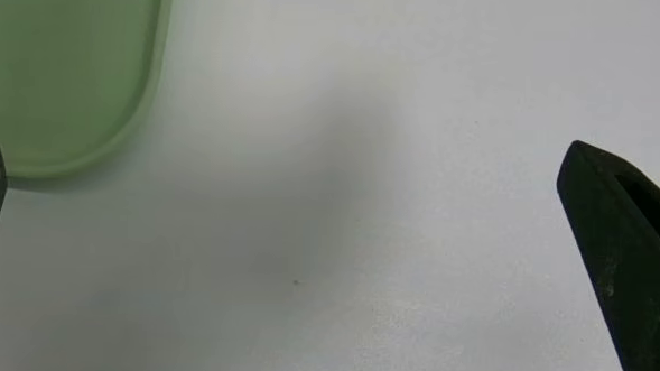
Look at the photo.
distance camera pixel [193, 337]
A rough figure will do. Spell it out.

twenty-one centimetres

Estimate depth: pixel [545, 182]. A rough figure will do. Spell it out.

twenty-three centimetres

If I'm looking through this camera, how far away is pixel [373, 222]? A rough figure will do. Spell it out.

twenty-two centimetres

depth from camera for pixel [560, 96]
A rough figure will do. Spell it out.

twenty-three centimetres

depth from camera for pixel [241, 247]
A rough figure will do. Spell it out.

twenty-one centimetres

How far from the camera would you say pixel [593, 40] is? A rough figure will do. Spell it out.

twenty-four centimetres

